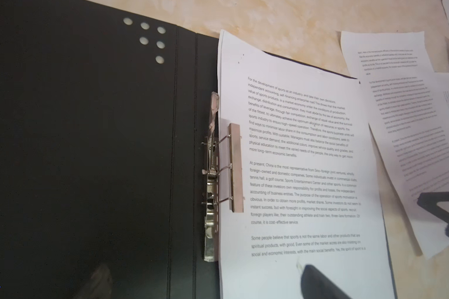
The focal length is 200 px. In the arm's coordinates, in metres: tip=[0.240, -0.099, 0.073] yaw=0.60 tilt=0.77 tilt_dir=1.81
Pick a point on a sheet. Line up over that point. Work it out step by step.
Sheet: at (309, 219)
Spot straight below the gripper: (174, 253)
Error right in the picture: about 0.138 m
Error up in the picture: about 0.022 m
Picture right, in the arm's axes = (cos(yaw), sin(yaw)) = (cos(0.60), sin(0.60)) = (0.825, 0.565)
Picture up, in the arm's axes = (-sin(yaw), cos(yaw)) = (-0.565, 0.825)
Move = error right * picture right + error up * picture up = 0.138 * (0.825, 0.565) + 0.022 * (-0.565, 0.825) = (0.101, 0.096) m
New position = tip + move = (0.240, -0.099) + (0.101, 0.096) = (0.341, -0.003) m
Length of the move = sqrt(0.101^2 + 0.096^2) = 0.139 m
Lined up to begin with (within 0.02 m)? 0.139 >= 0.02, so no
